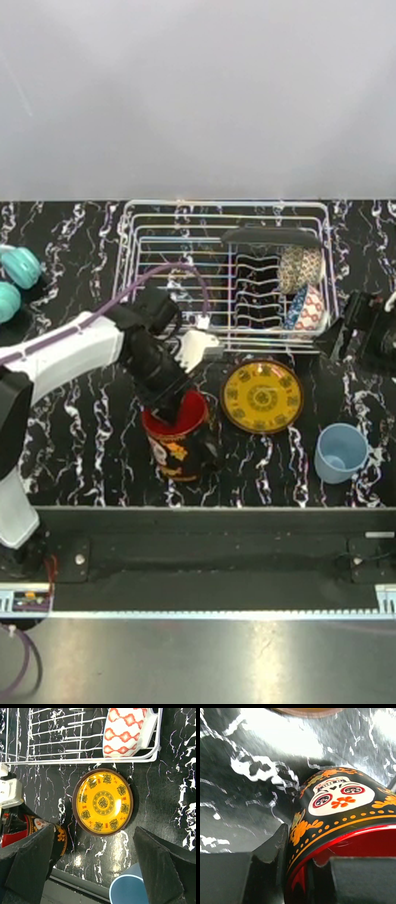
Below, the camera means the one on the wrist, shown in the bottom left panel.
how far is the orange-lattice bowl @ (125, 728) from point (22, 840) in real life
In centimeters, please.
18.6 centimeters.
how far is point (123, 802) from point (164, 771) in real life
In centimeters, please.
9.8 centimeters.
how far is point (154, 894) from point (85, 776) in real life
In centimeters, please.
30.9 centimeters.
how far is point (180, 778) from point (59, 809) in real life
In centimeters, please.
29.9 centimeters.
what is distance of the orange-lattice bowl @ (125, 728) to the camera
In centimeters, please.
21.1 centimeters.
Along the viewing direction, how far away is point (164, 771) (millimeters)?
303 millimeters.
